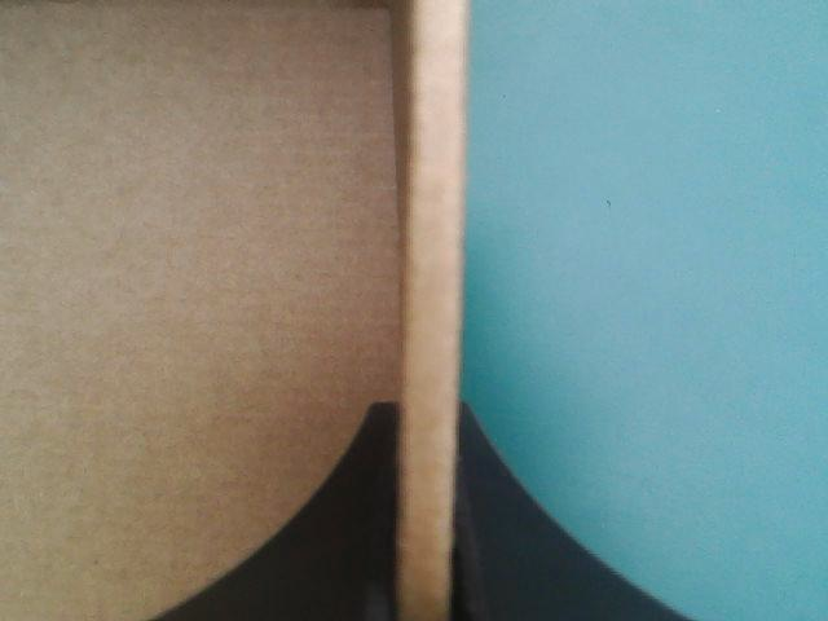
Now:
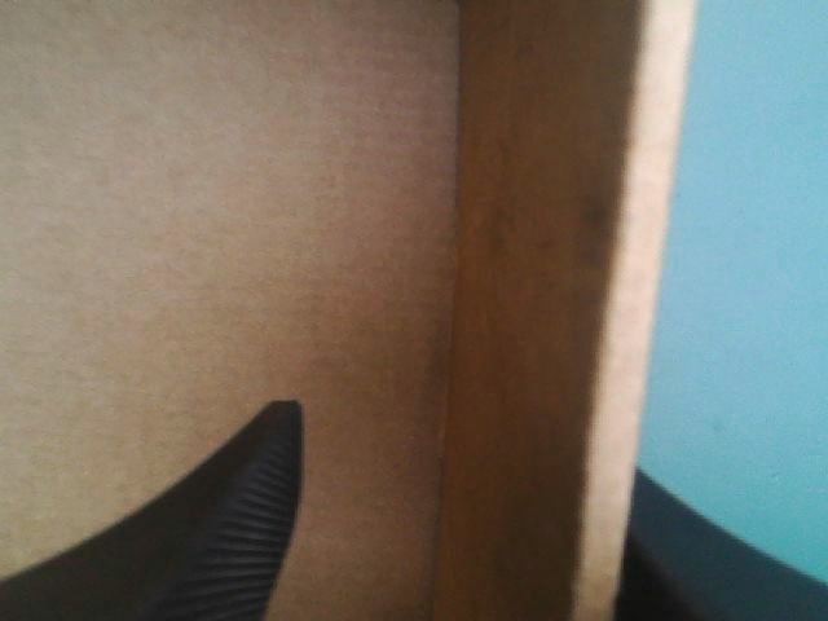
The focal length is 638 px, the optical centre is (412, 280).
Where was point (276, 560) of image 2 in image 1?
on the gripper
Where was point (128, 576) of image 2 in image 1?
on the gripper
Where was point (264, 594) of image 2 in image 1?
on the gripper
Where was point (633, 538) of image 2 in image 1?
on the gripper
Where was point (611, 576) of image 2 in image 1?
on the gripper
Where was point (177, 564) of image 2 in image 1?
on the gripper
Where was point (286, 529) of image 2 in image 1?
on the gripper
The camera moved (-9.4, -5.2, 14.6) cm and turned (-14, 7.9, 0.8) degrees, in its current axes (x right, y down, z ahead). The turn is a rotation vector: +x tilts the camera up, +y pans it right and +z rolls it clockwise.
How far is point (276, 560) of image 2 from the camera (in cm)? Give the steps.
In image 1: it moves with the camera, so can't triangulate
Depth by eye ≈ 10.6 cm
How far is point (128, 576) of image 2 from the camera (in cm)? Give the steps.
In image 1: it moves with the camera, so can't triangulate
Depth by eye ≈ 6.6 cm
